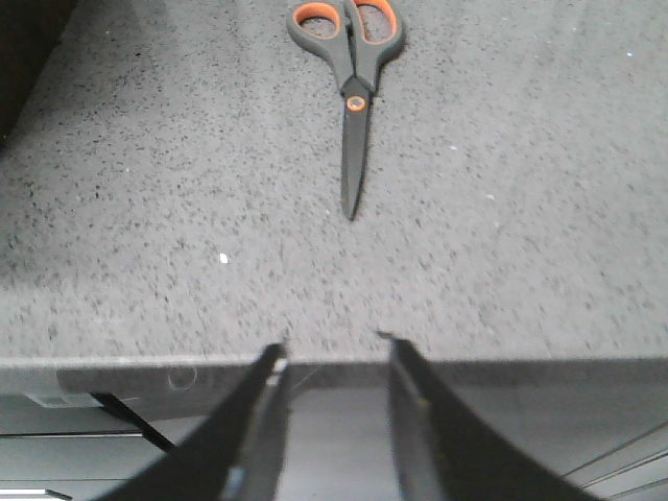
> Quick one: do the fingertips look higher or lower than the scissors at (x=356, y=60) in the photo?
Lower
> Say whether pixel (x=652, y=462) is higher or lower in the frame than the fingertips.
Lower
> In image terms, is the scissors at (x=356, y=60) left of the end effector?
Nope
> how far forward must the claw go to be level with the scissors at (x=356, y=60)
Roughly 25 cm
